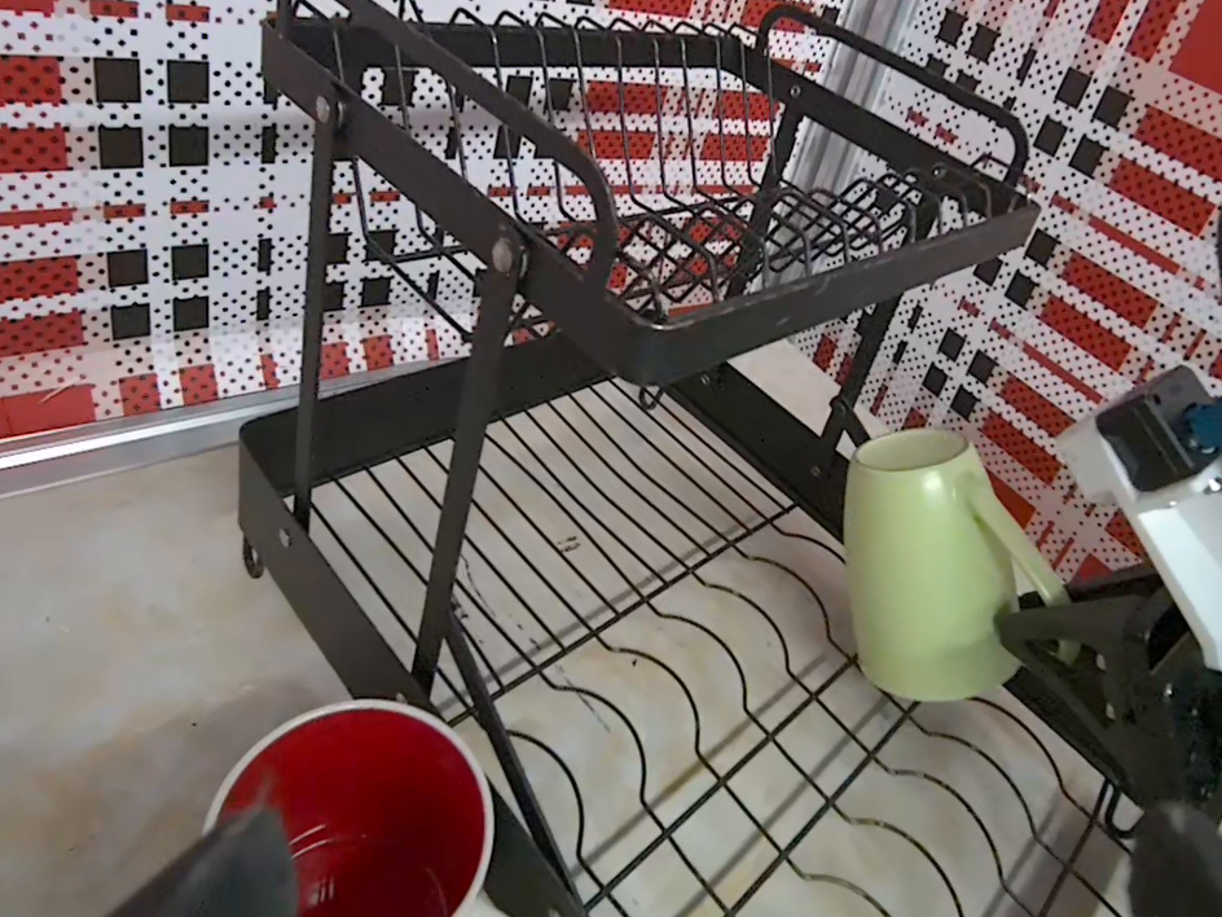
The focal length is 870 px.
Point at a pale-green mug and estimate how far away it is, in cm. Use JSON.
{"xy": [943, 552], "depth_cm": 40.5}
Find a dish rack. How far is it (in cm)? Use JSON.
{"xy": [813, 876], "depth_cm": 38.0}
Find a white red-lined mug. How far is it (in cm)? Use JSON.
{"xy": [417, 849], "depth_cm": 31.9}
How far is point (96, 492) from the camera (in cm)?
43.5
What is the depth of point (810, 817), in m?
0.402
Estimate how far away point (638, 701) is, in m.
0.427
